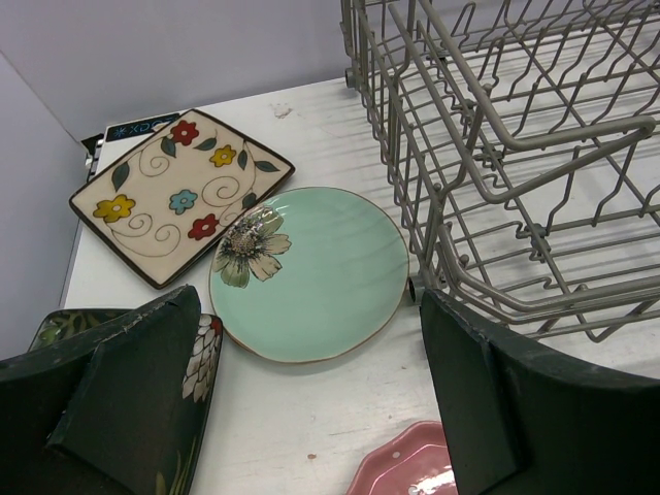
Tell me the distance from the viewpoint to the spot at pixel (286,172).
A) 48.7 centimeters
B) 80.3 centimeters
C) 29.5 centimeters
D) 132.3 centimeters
A) 48.7 centimeters
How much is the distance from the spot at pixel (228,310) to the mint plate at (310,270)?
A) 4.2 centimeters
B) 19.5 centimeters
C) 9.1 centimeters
C) 9.1 centimeters
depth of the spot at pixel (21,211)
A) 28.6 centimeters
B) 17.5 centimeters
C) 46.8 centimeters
C) 46.8 centimeters
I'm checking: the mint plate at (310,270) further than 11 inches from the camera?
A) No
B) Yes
B) Yes
